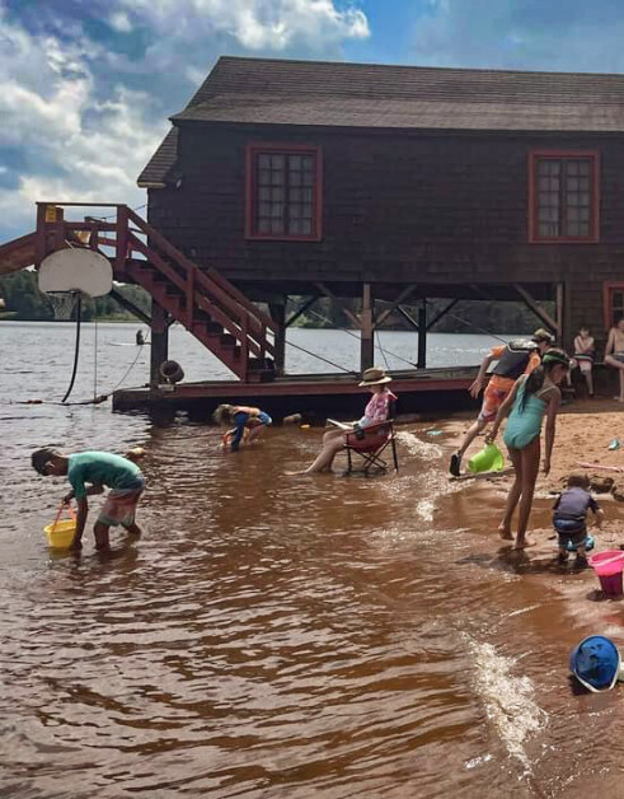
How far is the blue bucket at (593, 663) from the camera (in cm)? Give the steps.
Edge pixels: (596, 634), (596, 693)
Real size ~ 29.2 cm
Apparent size = 693 - 634 = 59 px
Focal length ~ 800 px
Distance = focal length * real size / apparent size = 800 * 29.2 / 59 = 395.9 cm
